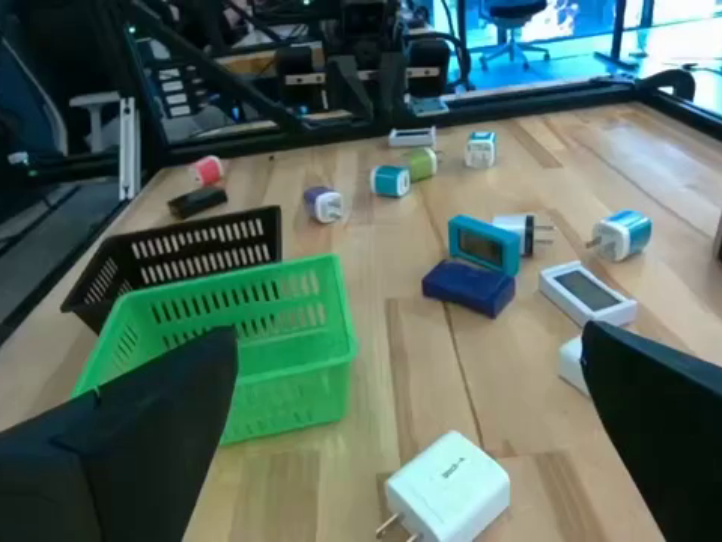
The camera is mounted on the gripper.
Query: How far back from the lens is the spot at <303, 401>? Report lengths in mm. Number only.
Result: 273
Query: How far back from the lens is the spot at <184, 485>? Report lengths in mm. Number only.
Result: 85
Query: How far back from the lens is the spot at <635, 315>? Report lengths in mm. Number only.
Result: 322
Query: How far back from the lens is the spot at <324, 264>? Report lengths in mm. Number only.
Result: 340
